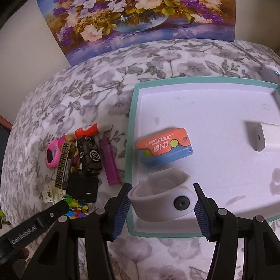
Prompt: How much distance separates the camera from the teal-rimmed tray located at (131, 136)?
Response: 187 millimeters

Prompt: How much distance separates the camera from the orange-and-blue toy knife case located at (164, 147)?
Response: 172 millimeters

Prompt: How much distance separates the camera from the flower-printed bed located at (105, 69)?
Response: 294 millimeters

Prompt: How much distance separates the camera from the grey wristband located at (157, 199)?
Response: 81 millimeters

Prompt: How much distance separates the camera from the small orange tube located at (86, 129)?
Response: 212 millimeters

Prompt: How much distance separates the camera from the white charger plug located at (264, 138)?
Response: 145 millimeters

